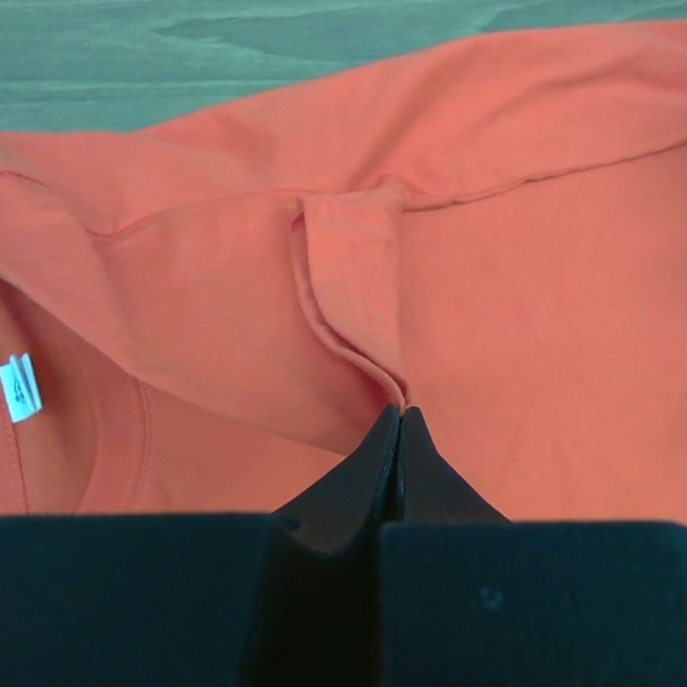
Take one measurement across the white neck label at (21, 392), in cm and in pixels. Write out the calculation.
Actual span ~ 2.8 cm
Opposite edges: (11, 355), (28, 419)
Span in the image = sqrt((28 - 11)**2 + (419 - 355)**2) = 66 px
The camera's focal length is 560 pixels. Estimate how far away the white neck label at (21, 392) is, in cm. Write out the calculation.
Depth = focal length * actual span / span in the image = 560 * 2.8 / 66 = 23.8 cm
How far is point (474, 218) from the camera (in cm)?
33.1
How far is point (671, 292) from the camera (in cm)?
37.7
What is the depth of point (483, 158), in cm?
33.5
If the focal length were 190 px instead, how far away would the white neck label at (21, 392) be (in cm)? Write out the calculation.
Depth = focal length * actual span / span in the image = 190 * 2.8 / 66 = 8.1 cm
